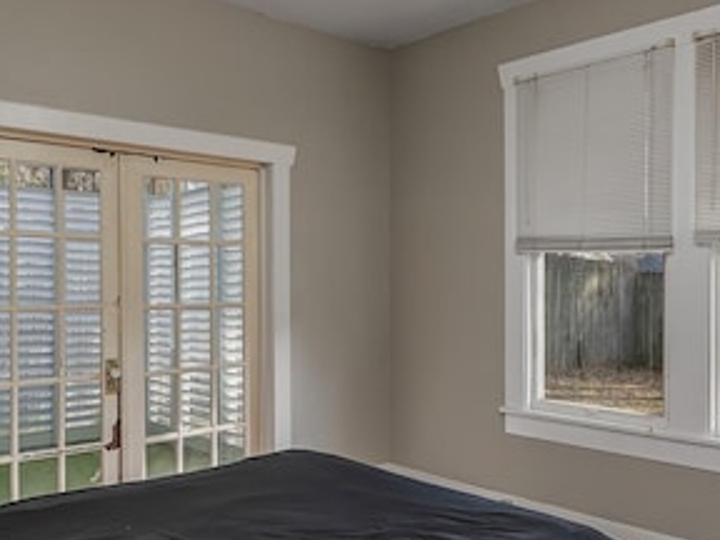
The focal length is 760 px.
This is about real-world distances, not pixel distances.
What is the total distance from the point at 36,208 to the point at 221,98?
3.51ft

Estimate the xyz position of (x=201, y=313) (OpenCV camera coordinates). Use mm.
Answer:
(-805, 231, 3918)

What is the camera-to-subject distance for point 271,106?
4121 mm

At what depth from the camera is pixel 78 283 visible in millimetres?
3505

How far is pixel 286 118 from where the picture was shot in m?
4.17

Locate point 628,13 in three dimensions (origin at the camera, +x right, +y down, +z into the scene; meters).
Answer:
(1.22, -1.15, 3.46)

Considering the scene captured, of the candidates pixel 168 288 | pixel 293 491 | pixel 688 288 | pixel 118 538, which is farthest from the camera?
pixel 168 288

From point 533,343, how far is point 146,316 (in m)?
1.95

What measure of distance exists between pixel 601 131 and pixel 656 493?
1686 millimetres

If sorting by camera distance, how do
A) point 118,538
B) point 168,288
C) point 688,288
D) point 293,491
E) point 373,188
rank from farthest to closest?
point 373,188 > point 168,288 > point 688,288 > point 293,491 > point 118,538

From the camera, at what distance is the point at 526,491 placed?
3855 millimetres

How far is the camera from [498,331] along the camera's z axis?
400 cm

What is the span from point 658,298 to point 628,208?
432 millimetres

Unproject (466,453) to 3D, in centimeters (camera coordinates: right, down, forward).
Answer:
(60, 103, 417)

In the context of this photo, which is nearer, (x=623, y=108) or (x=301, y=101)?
(x=623, y=108)

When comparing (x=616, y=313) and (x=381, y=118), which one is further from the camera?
(x=381, y=118)

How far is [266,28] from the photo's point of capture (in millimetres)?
4107

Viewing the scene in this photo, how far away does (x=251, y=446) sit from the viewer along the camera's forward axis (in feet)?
13.4

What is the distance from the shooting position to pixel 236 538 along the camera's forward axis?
1880 mm

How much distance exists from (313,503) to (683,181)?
214cm

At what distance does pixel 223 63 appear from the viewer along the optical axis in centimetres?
394

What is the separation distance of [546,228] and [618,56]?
2.84ft
